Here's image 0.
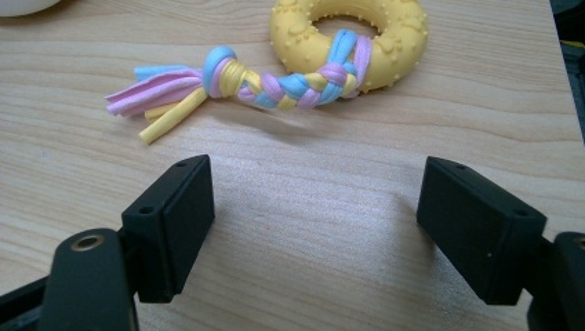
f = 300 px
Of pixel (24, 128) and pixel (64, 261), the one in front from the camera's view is pixel (64, 261).
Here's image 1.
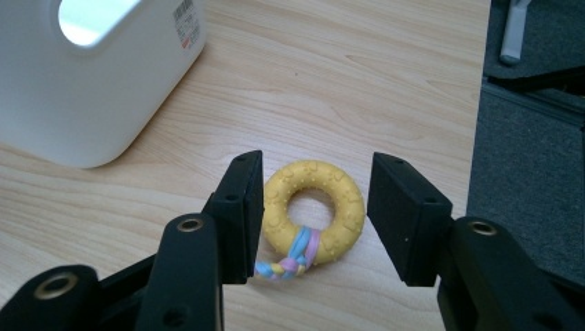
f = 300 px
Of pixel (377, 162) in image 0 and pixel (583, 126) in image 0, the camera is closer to pixel (377, 162) in image 0.
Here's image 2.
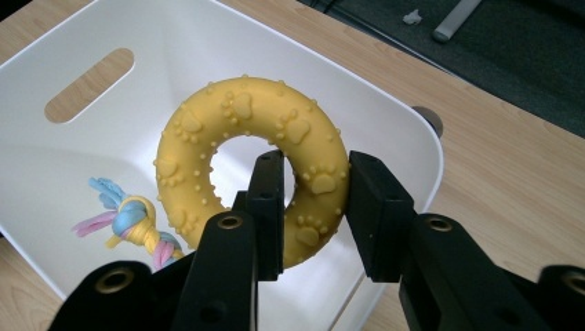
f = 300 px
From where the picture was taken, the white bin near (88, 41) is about 22 cm away.
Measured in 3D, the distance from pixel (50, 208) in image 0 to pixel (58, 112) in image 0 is 4 cm.
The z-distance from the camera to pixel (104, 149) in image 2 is 28 cm.
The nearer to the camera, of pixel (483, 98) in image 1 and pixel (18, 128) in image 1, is pixel (18, 128) in image 1.
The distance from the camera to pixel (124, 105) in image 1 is 19 cm.
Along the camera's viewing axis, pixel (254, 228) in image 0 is 10 cm out.
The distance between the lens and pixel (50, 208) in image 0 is 11 cm.
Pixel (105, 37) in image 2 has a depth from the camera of 23 cm.
